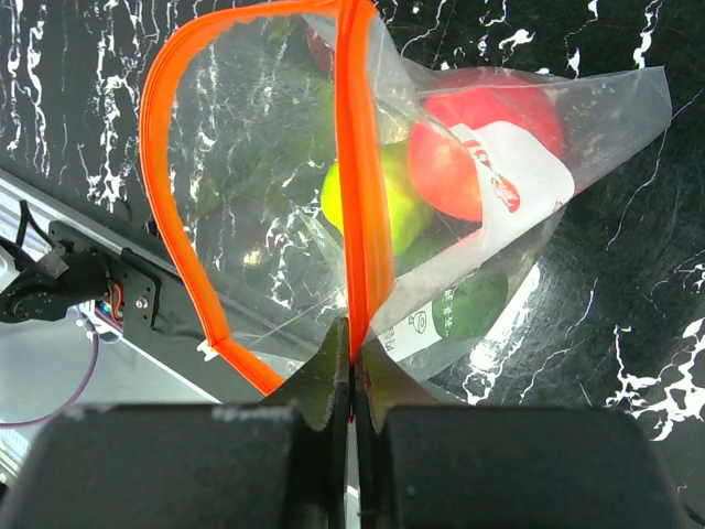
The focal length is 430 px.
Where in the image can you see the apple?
[445,174]

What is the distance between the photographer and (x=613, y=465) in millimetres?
31

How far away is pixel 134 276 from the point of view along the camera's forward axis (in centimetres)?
52.3

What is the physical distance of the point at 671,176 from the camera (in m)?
0.287

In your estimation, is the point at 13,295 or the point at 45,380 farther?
the point at 45,380

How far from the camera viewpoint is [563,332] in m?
0.340

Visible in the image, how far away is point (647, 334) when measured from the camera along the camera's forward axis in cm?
31.6

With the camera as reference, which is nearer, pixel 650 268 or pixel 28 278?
pixel 650 268

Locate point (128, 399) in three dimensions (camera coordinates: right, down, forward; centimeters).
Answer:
(-32.1, 18.3, 60.1)

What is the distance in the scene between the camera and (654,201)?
29.4 cm

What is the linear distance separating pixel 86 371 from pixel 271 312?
358 millimetres

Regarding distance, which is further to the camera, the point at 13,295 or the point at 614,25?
the point at 13,295

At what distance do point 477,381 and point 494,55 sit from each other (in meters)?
0.265

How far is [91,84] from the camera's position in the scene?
0.491 meters

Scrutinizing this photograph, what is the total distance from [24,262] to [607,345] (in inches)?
22.03

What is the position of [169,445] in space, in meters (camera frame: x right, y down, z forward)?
(-0.014, 0.013, 0.032)

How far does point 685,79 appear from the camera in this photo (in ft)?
0.894

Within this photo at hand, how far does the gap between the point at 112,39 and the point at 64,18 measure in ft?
0.261
